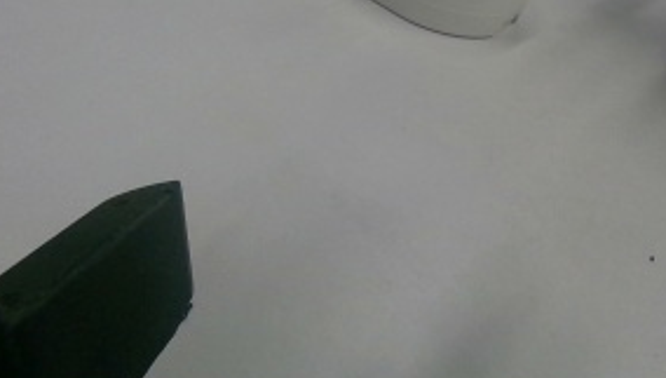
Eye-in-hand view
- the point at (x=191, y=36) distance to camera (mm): 246
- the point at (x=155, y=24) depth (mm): 247
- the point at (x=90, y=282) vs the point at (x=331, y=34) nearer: point at (x=90, y=282)
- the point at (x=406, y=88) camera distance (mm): 243
